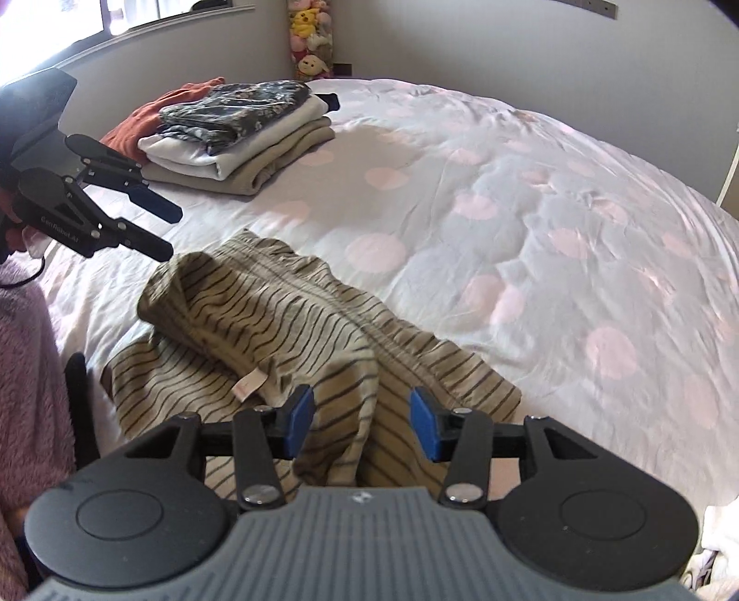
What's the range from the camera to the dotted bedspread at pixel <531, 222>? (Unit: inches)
17.7 inches

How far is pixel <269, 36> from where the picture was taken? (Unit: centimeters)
150.6 centimeters

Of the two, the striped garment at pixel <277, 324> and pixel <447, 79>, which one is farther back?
Pixel <447, 79>

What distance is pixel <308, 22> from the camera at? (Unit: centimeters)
146.8 centimeters

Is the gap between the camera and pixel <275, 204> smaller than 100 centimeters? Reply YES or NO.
YES

